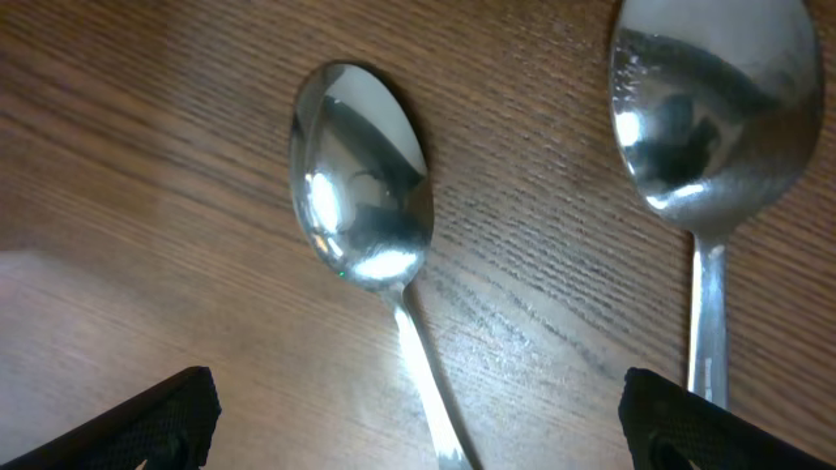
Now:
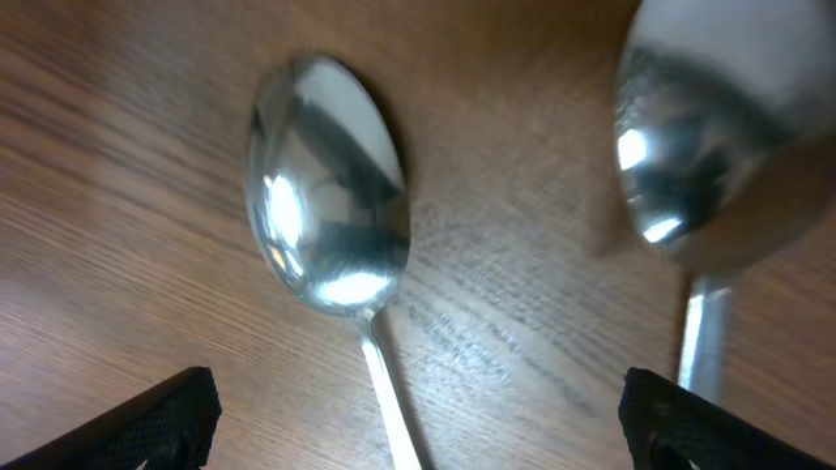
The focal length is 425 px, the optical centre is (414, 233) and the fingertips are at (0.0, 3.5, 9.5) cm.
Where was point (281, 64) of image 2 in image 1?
[316, 72]
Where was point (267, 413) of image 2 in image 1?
[312, 387]
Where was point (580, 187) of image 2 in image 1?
[583, 164]
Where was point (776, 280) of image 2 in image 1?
[769, 236]
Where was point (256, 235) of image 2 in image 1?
[301, 225]
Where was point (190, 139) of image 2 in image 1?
[241, 141]
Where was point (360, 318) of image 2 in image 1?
[392, 292]
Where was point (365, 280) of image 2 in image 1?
[395, 256]
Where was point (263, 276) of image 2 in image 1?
[306, 259]
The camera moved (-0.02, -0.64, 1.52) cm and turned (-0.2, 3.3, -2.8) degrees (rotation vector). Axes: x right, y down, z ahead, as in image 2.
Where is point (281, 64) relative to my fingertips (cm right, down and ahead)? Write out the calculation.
Match in image 1: (316, 72)
Lens distortion: small
Without the rotation = (316, 72) rotated by (0.2, -3.3, 2.8) degrees = (298, 63)
Parallax in x = 298 - 281 = 17 px
Pixels from centre = 298 - 414 = -116 px
Depth = (focal length * move right - pixels from centre * move ahead) / parallax = (425 * (-0.02) - (-116) * 1.52) / 17 = (-8.5 - (-176.32)) / 17 = 167.82 / 17 = 9.9 cm
Right of the camera = (x - centre x) * depth / focal length = (281 - 414) * 9.9 / 425 = -3.1 cm
Down from the camera = (y - centre y) * depth / focal length = (64 - 233) * 9.9 / 425 = -3.9 cm
Offset = (right, down, depth) - fingertips = (-3.1, -3.9, 9.9) - (0.0, 3.5, 9.5) = (-3.1, -7.4, 0.4) cm
If I closed now, would that point be between the fingertips? no
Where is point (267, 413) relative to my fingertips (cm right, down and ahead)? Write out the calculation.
Match in image 1: (312, 387)
Lens distortion: small
Without the rotation = (312, 387) rotated by (0.2, -3.3, 2.8) degrees = (278, 382)
Parallax in y = 382 - 413 = -31 px
Pixels from centre = 382 - 233 = 149 px
Depth = (focal length * move down - pixels from centre * move ahead) / parallax = (425 * (-0.64) - 149 * 1.52) / (-31) = (-272 - 226.48) / (-31) = -498.48 / (-31) = 16.1 cm
Right of the camera = (x - centre x) * depth / focal length = (267 - 414) * 16.1 / 425 = -5.6 cm
Down from the camera = (y - centre y) * depth / focal length = (413 - 233) * 16.1 / 425 = 6.8 cm
Offset = (right, down, depth) - fingertips = (-5.6, 6.8, 16.1) - (0.0, 3.5, 9.5) = (-5.6, 3.3, 6.6) cm
If I closed now, would that point be between the fingertips? no
